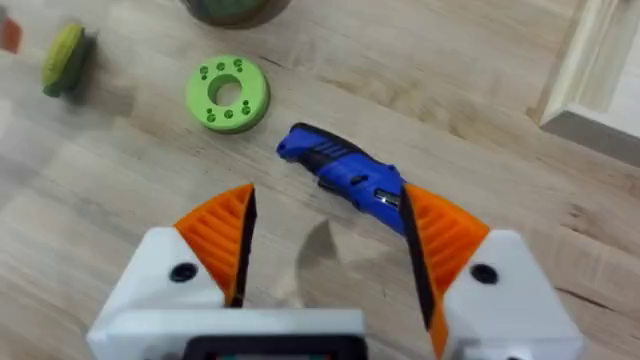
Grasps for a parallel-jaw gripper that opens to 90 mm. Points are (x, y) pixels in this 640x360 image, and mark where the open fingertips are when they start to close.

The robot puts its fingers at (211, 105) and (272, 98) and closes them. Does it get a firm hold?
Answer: No

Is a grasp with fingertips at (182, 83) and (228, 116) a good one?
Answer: No

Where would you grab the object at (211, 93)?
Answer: [[231, 149], [234, 91]]

